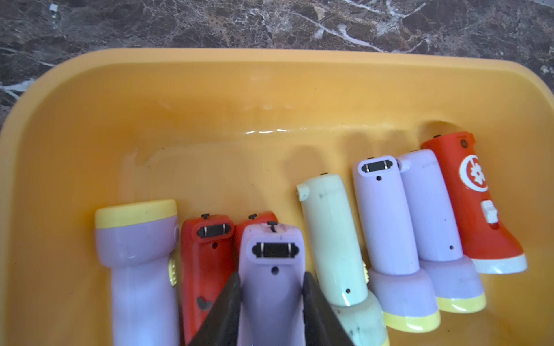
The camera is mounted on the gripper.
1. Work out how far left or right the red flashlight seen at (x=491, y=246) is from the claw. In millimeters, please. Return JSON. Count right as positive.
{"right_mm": 181}
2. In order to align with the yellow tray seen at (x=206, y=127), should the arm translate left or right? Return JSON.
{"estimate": "left"}
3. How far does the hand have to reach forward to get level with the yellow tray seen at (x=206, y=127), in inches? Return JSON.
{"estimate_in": 3.7}
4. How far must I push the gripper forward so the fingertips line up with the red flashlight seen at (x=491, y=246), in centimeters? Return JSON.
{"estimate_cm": 5.3}
